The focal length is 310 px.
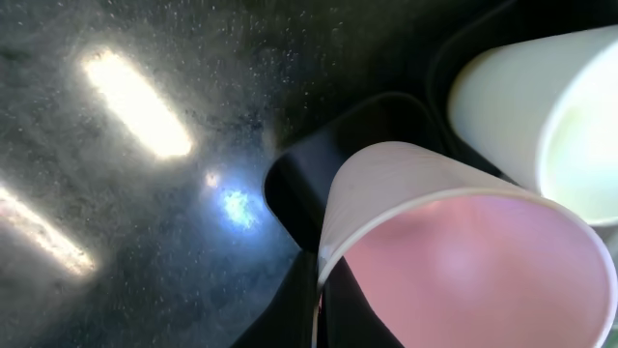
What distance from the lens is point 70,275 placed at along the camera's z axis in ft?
0.636

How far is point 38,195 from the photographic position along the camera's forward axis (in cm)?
17.4

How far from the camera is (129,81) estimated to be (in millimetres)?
162

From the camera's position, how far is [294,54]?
0.170 m

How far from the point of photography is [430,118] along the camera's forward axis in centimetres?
18.6

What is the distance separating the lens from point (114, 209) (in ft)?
0.602

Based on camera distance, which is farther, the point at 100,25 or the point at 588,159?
the point at 100,25

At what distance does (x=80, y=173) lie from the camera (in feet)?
0.570

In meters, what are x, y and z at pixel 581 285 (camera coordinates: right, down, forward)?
(0.087, 0.034, 0.096)

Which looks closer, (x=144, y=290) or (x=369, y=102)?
(x=369, y=102)

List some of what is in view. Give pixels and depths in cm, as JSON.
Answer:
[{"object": "stored white cup", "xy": [541, 106], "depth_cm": 11.3}, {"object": "rack", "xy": [300, 184], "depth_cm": 19.4}]

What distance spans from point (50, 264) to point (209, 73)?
152mm

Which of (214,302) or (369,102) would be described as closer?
(369,102)

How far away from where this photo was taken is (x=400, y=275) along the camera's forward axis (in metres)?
0.142

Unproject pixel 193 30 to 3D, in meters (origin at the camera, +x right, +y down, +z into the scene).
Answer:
(-0.055, -0.073, 0.158)

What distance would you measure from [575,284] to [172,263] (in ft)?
0.658

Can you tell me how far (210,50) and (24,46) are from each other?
0.087 m
